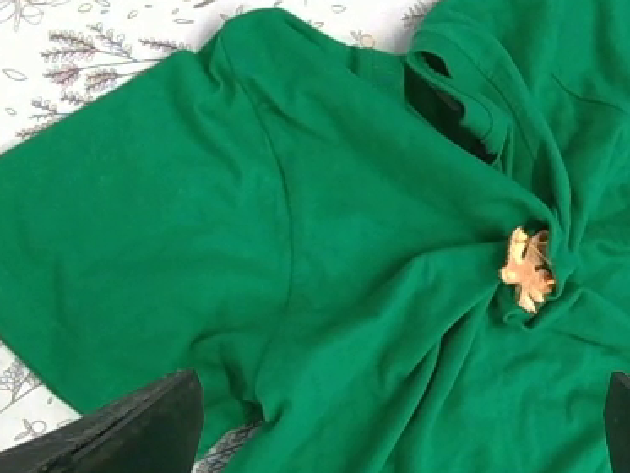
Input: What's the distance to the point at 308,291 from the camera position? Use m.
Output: 0.360m or so.
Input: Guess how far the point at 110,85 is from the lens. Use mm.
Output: 367mm or so.
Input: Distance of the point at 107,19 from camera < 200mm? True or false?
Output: false
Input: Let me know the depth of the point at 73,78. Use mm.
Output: Approximately 364mm.
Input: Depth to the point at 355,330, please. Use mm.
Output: 339mm from the camera.
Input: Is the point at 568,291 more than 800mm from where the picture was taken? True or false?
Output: false
